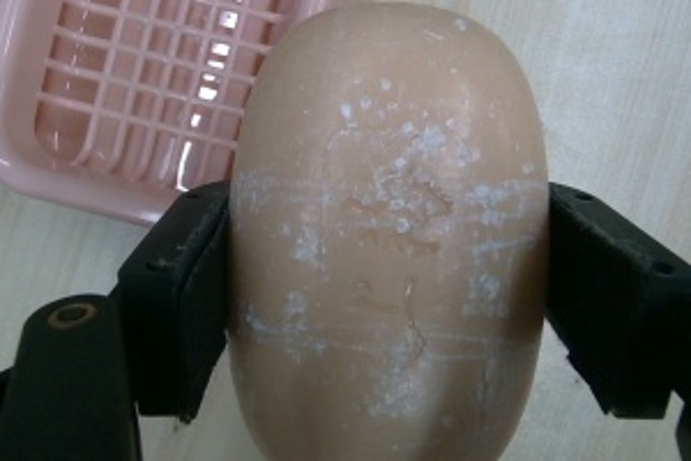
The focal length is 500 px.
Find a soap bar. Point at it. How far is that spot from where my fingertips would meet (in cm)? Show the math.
Where the fingertips would meet: pixel (381, 217), depth ≈ 11.4 cm
Soap bar: pixel (390, 180), depth ≈ 7.4 cm
Ahead = object depth - fingertip depth = 7.4 - 11.4 = -4.0 cm
Right of the fingertips ≈ -0.2 cm
Down from the fingertips ≈ -0.8 cm
Distance = √(ahead² + right² + down²) = √((-4.0)² + (-0.2)² + (-0.8)²) = 4.1 cm
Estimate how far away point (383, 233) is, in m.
0.07
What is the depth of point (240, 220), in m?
0.08
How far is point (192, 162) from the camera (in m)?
0.15
